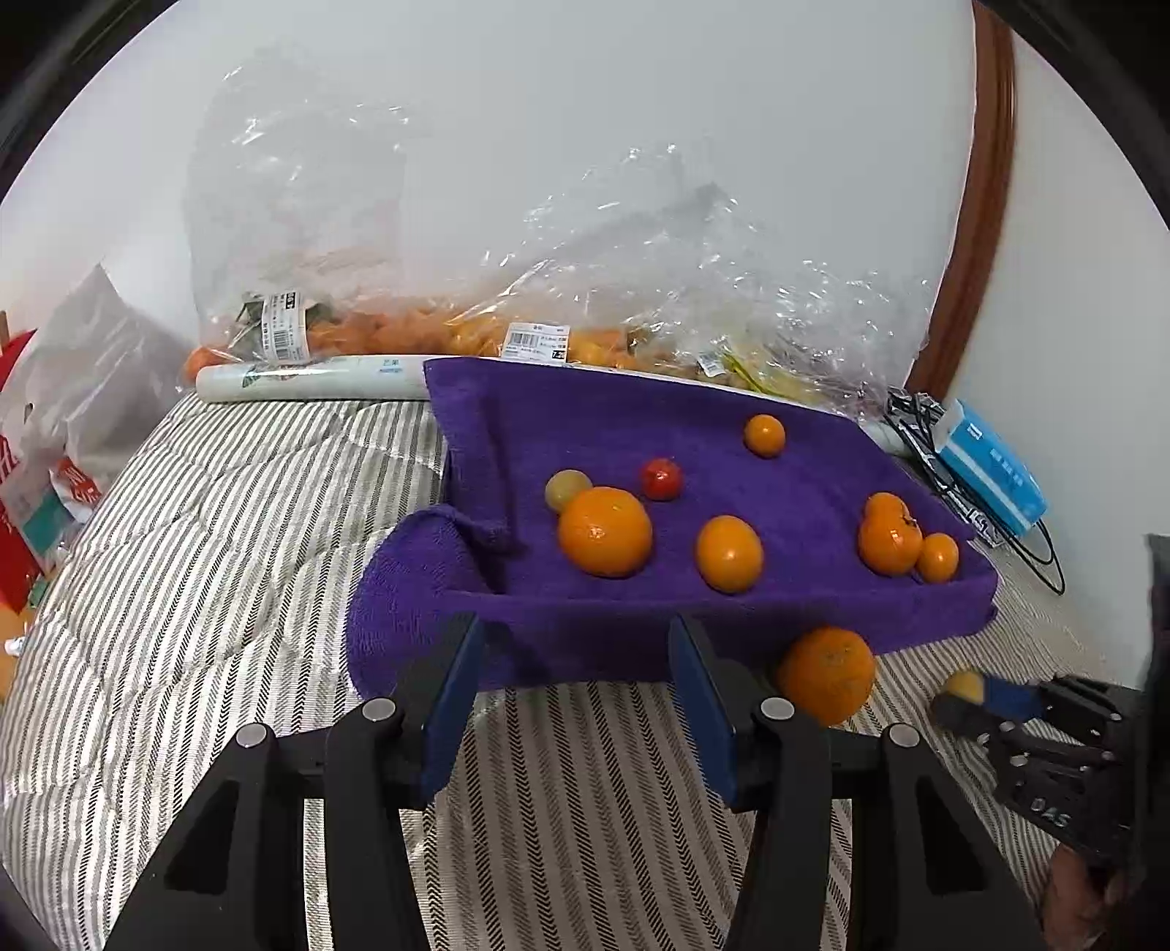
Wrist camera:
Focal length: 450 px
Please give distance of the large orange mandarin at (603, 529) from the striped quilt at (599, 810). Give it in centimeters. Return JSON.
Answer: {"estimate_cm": 10.9}
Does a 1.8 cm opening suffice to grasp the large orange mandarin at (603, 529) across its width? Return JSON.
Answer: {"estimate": false}
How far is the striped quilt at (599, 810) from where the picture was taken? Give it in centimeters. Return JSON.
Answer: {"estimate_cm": 12.2}
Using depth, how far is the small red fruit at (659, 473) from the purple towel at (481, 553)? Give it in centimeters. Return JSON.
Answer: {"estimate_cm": 11.5}
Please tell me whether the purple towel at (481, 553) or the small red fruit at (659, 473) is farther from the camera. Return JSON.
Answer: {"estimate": "small red fruit"}
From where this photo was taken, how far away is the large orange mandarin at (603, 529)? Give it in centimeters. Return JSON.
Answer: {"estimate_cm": 18.5}
